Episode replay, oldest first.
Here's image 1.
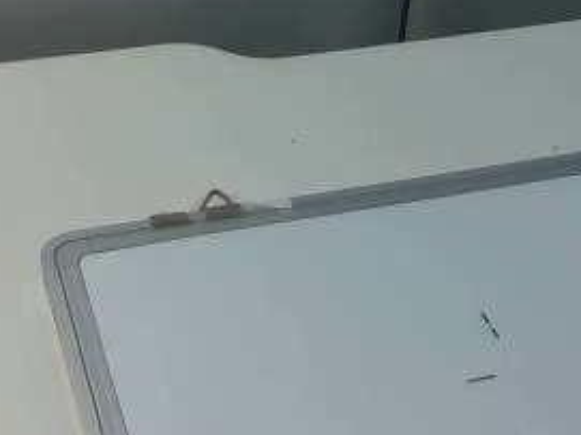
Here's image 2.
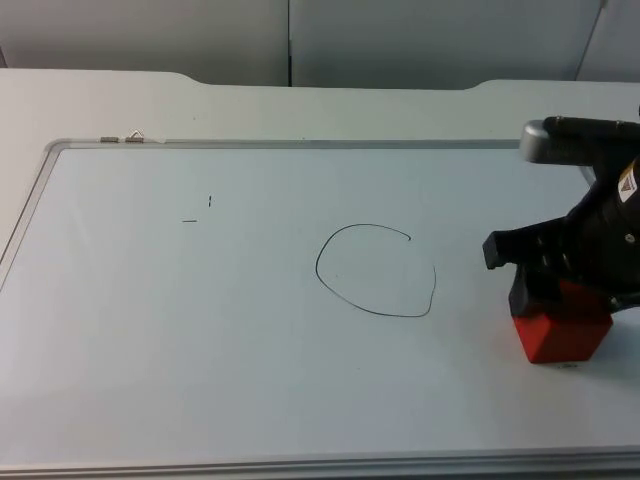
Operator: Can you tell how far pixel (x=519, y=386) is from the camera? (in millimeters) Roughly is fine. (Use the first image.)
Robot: 563 mm
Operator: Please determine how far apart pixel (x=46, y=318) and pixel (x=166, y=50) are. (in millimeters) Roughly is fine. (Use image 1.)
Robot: 241 mm
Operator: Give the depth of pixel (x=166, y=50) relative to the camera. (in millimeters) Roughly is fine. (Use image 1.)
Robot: 782 mm
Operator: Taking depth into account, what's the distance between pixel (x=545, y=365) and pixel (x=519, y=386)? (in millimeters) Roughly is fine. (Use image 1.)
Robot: 18 mm
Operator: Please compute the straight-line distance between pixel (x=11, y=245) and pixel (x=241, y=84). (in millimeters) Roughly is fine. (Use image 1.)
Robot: 185 mm
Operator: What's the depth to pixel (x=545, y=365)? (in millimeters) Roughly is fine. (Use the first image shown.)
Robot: 574 mm
